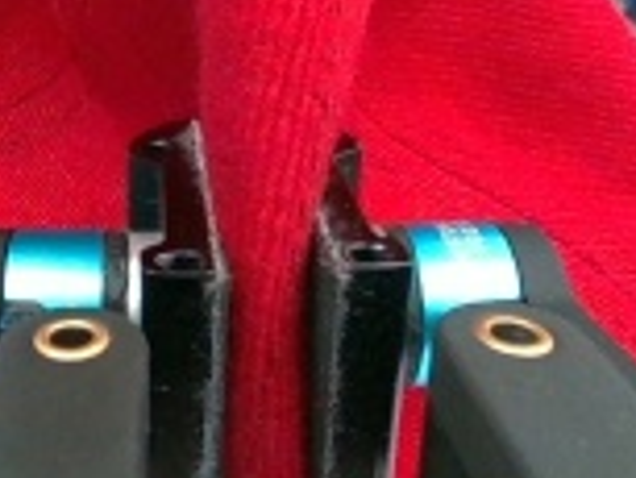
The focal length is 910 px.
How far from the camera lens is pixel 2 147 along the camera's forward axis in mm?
130

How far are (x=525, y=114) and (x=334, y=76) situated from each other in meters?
0.06

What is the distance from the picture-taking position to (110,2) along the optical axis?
0.11 metres

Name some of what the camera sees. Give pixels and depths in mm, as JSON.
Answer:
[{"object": "red fabric", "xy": [259, 39], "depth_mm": 88}]

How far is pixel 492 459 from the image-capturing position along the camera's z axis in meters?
0.07

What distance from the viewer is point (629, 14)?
2.93 meters

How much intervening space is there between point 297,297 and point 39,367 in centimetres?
3.1

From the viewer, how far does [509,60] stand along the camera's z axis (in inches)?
5.80

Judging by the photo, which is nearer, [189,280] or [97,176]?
[189,280]

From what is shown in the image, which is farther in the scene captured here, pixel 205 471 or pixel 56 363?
pixel 205 471

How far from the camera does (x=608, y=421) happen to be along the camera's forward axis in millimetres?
67

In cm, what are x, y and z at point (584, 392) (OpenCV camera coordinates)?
(1.8, 1.1, 7.0)

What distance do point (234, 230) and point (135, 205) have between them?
0.02 meters

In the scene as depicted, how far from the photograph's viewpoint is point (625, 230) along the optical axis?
141mm

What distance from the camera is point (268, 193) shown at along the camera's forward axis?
9.0cm

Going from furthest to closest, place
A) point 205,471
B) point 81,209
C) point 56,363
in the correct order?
point 81,209 > point 205,471 > point 56,363

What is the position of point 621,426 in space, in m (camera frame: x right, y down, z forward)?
(0.020, 0.012, 0.066)

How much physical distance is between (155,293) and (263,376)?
14 millimetres
